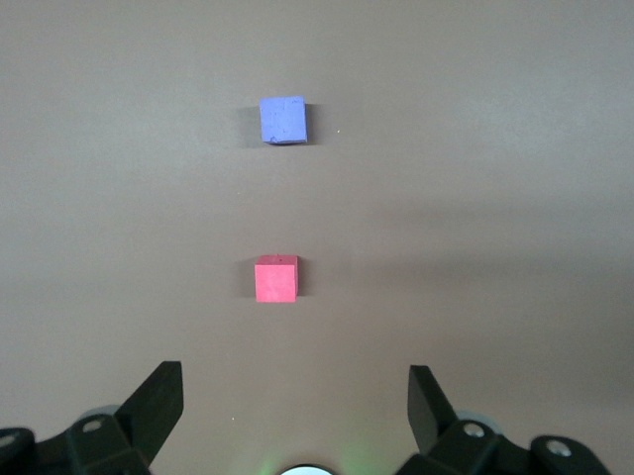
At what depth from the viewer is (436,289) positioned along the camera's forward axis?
639 mm

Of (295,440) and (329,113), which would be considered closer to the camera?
(329,113)

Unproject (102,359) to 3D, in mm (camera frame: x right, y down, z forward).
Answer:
(-382, 207, 668)

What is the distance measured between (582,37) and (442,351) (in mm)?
533

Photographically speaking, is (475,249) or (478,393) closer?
(475,249)

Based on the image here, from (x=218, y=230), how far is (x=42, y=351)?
387 millimetres

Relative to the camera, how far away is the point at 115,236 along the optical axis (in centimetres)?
62.4

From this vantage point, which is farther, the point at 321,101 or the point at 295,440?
the point at 295,440

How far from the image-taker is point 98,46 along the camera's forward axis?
0.568 metres

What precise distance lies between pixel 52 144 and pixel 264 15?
1.263 feet

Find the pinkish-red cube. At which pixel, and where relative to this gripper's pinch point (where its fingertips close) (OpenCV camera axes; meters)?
(275, 278), offset (-0.056, -0.007, 0.412)

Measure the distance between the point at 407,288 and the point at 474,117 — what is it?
28.9 centimetres

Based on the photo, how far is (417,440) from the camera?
13.9 centimetres

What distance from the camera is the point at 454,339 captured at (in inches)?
25.87

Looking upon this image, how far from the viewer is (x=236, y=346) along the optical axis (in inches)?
26.07

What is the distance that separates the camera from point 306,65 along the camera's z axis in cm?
57.2

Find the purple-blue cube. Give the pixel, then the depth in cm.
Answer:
(283, 120), 53.2 cm

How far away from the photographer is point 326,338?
2.159 feet

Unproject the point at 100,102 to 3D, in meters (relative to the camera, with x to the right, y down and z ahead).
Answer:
(-0.336, -0.214, 0.583)
